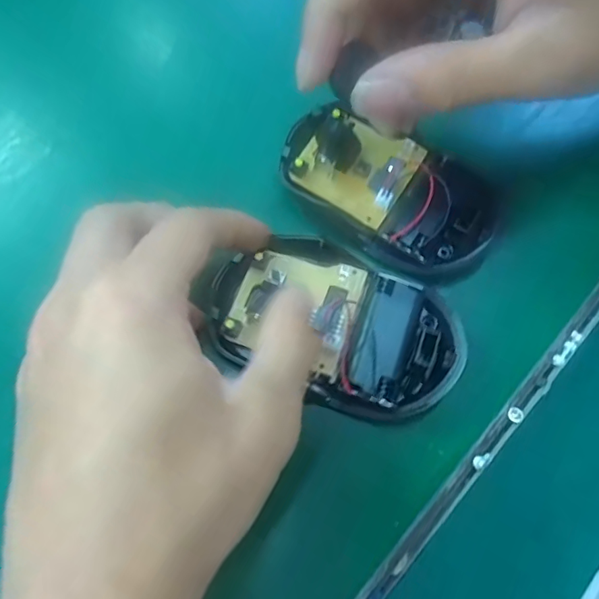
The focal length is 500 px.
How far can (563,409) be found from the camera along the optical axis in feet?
0.852

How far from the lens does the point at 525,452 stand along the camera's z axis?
0.258m

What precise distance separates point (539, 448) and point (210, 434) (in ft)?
0.658

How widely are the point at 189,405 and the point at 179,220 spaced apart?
6.2 cm

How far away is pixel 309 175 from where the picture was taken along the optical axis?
0.221 meters

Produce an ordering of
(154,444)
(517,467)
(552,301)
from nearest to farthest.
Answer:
1. (154,444)
2. (552,301)
3. (517,467)

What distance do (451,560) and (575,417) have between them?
0.311 ft

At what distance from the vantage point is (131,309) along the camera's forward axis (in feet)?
0.412

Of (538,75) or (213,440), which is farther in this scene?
(538,75)

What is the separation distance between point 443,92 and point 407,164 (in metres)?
0.062

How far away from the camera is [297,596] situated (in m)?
0.173

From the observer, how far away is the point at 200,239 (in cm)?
15.6

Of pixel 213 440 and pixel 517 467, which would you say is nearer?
pixel 213 440

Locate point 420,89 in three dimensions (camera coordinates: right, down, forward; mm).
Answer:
(38, -67, 160)

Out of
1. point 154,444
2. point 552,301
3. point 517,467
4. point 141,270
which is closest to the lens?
point 154,444

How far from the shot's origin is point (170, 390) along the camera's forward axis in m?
0.123

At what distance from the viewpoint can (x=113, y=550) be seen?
0.110 meters

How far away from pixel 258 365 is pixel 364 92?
0.093 m

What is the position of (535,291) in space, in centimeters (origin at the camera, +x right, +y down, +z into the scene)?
(10.4, -0.4, 22.3)

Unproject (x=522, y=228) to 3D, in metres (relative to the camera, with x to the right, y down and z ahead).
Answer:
(0.102, -0.033, 0.231)

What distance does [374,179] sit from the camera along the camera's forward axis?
8.59 inches

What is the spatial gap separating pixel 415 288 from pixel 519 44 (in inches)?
3.53

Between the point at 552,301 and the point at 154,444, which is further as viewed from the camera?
the point at 552,301
